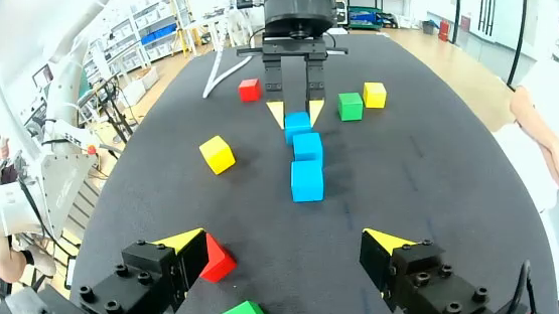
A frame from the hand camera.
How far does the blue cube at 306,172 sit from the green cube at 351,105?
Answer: Roughly 134 millimeters.
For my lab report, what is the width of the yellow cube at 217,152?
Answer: Somewhere near 32 millimeters.
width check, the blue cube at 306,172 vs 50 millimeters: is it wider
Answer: No
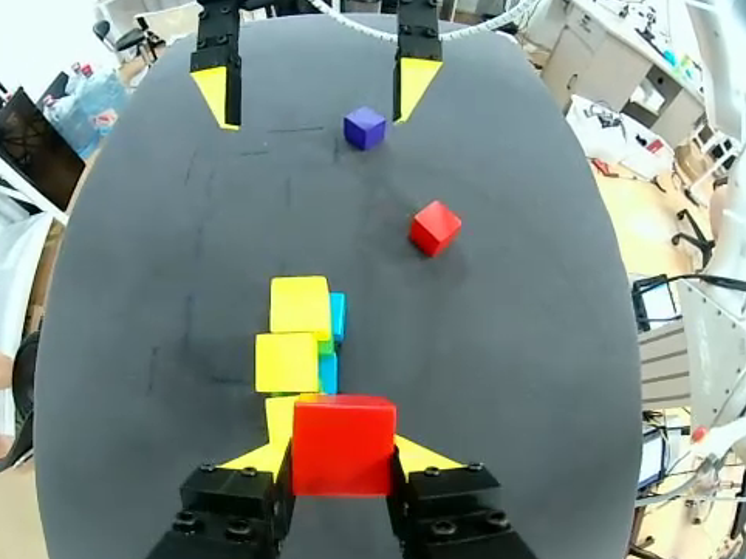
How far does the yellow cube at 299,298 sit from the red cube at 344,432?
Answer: Roughly 96 millimeters.
